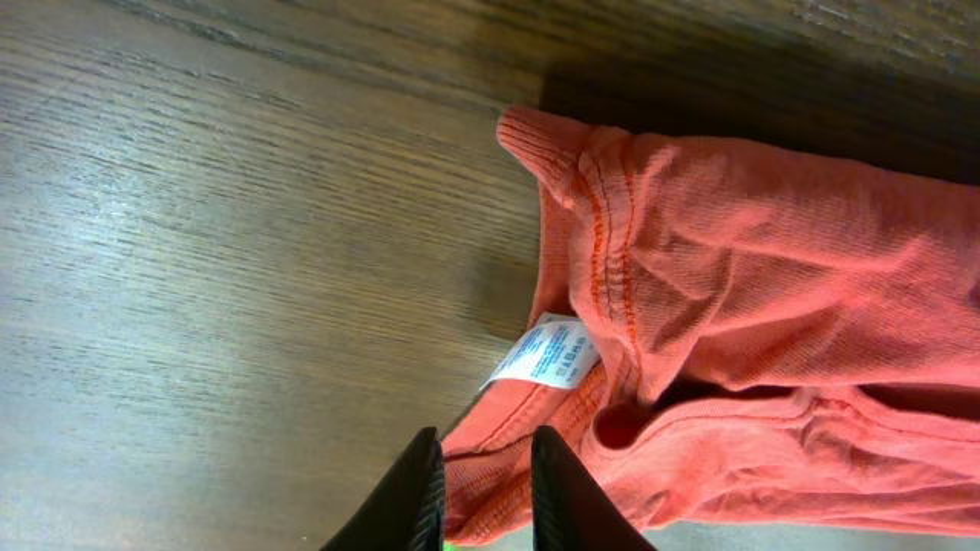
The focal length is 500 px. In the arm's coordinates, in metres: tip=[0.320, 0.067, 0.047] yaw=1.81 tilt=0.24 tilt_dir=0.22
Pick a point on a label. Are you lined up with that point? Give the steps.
Label: pixel (544, 352)
Spot straight below the gripper: (490, 268)
Gap right in the picture ≈ 0.015 m
Gap up in the picture ≈ -0.018 m
Picture right, in the arm's axes = (cos(yaw), sin(yaw)) = (cos(1.81), sin(1.81)) = (-0.237, 0.972)
Picture up, in the arm's axes = (-sin(yaw), cos(yaw)) = (-0.972, -0.237)
Move = gap right × picture right + gap up × picture up = 0.015 × (-0.237, 0.972) + (-0.018) × (-0.972, -0.237) = (0.014, 0.019) m
New position = tip + move = (0.320, 0.067) + (0.014, 0.019) = (0.334, 0.086) m
Length of the move = √(0.014² + 0.019²) = 0.024 m
Lined up (within 0.02 m)? 0.024 ≥ 0.02, so no
